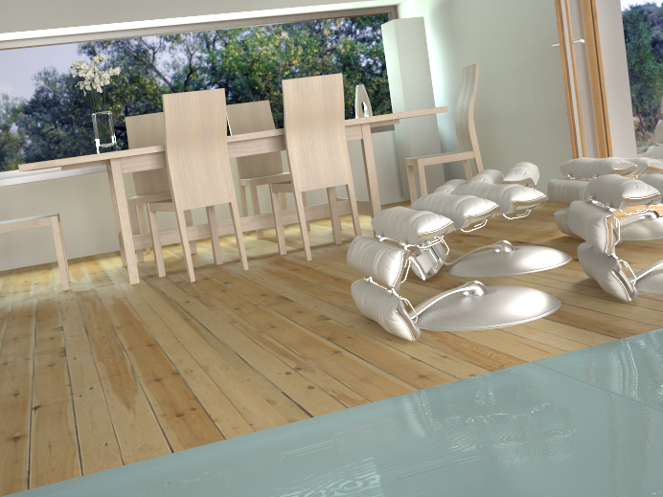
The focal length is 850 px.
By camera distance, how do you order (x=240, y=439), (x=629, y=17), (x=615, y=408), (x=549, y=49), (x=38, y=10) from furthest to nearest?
(x=629, y=17), (x=38, y=10), (x=549, y=49), (x=240, y=439), (x=615, y=408)

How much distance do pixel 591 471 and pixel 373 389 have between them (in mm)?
780

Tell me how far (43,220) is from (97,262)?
4.16 feet

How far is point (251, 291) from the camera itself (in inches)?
159

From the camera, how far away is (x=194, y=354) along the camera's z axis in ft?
9.71

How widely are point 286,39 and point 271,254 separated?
296 cm

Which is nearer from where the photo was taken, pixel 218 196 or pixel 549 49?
pixel 218 196

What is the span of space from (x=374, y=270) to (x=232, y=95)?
500 cm

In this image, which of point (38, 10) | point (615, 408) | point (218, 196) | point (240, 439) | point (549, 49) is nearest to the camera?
point (615, 408)

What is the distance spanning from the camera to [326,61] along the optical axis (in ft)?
25.2

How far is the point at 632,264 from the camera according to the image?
11.2 feet

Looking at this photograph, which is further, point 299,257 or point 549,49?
point 549,49

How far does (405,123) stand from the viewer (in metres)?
7.10

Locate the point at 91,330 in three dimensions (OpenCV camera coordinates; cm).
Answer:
(-102, 35, 365)

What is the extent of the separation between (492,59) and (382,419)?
4.87m

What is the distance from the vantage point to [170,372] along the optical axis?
9.10 ft

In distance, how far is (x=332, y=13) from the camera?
300 inches

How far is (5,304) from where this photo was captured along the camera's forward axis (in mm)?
4742

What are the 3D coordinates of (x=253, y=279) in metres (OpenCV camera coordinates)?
(-0.40, 0.16, 4.41)

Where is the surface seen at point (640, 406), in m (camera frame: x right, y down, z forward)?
(0.68, 0.35, 1.89)

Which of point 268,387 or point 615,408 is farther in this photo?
point 268,387

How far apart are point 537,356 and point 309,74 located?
565cm

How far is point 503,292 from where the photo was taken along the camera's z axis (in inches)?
116
